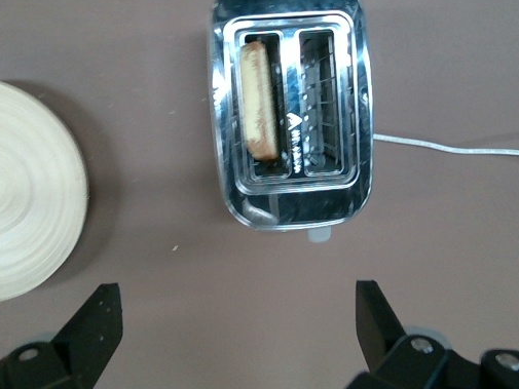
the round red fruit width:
not in view
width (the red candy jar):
not in this picture
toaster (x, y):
(289, 112)
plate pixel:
(1, 189)
